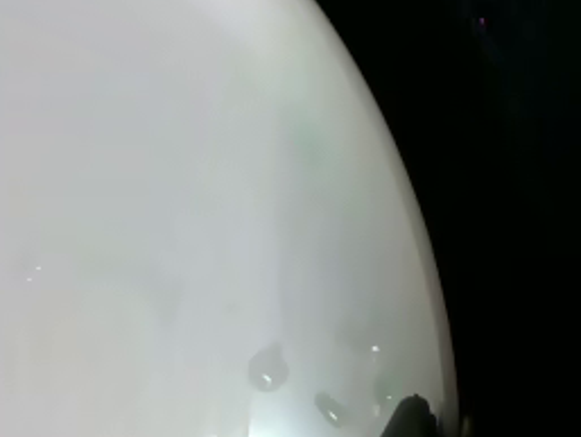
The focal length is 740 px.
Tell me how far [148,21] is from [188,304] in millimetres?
44

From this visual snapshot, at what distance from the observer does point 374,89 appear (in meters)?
0.108

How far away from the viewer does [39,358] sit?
129 mm

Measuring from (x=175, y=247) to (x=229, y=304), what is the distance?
12 millimetres

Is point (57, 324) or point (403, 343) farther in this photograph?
point (57, 324)

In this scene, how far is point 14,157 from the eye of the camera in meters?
0.129

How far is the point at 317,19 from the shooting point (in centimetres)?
10.8

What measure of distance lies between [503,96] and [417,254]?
2.6 cm

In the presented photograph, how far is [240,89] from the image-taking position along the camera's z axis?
113 mm

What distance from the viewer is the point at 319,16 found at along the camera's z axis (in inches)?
4.26

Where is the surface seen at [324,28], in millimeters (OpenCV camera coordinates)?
(5, -28, 108)

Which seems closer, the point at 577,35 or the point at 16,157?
the point at 577,35

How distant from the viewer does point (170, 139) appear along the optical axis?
118mm

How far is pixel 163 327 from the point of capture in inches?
4.71

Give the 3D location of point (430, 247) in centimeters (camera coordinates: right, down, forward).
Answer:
(2.0, 0.4, 10.4)

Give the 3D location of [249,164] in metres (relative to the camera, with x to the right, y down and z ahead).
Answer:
(-0.006, -0.008, 0.113)

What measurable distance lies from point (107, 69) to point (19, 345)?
0.048 meters

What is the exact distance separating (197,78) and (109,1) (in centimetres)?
2.0

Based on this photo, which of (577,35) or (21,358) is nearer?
(577,35)

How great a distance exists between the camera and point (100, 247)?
12.4 centimetres

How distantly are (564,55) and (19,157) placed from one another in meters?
0.088
